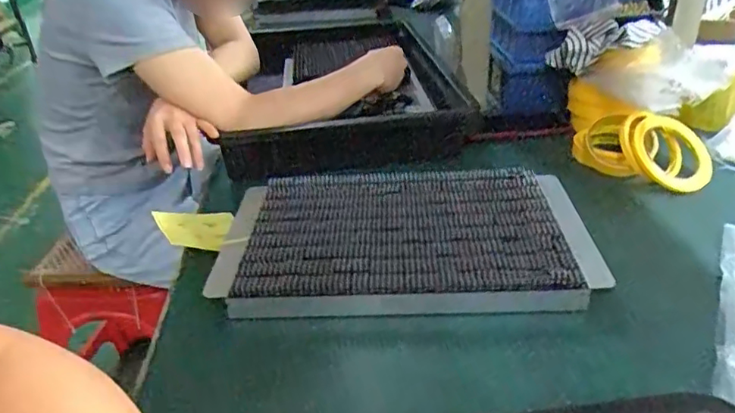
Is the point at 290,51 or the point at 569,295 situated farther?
the point at 290,51

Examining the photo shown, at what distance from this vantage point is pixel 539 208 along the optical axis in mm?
615

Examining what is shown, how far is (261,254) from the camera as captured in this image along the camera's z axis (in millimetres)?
553

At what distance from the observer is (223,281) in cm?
52.9

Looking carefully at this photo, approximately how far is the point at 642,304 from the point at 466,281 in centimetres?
16.6

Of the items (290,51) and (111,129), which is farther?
(290,51)

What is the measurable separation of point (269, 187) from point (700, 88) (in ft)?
1.886

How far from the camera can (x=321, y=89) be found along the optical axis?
79.9cm

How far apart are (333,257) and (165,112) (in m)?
0.353

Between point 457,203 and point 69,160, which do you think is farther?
point 69,160

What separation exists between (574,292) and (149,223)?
2.312 feet

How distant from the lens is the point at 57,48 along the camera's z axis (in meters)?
0.820

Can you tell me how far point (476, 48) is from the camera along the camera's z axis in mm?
993

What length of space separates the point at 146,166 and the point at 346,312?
1.808ft

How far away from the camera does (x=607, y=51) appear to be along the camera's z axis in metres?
0.788

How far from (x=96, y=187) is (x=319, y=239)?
547 mm

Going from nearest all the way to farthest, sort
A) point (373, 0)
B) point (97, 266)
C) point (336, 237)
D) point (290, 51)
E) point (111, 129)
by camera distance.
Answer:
point (336, 237)
point (111, 129)
point (97, 266)
point (290, 51)
point (373, 0)

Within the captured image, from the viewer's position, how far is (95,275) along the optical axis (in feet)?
3.262

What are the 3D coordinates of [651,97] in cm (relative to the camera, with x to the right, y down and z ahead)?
(38.7, -14.9, 75.5)

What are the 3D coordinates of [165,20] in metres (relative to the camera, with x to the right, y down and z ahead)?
(-0.281, -0.260, 0.772)

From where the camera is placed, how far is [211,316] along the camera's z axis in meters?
0.519

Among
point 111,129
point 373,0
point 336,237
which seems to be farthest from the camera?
point 373,0

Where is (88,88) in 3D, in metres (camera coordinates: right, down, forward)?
(-0.410, -0.174, 0.814)
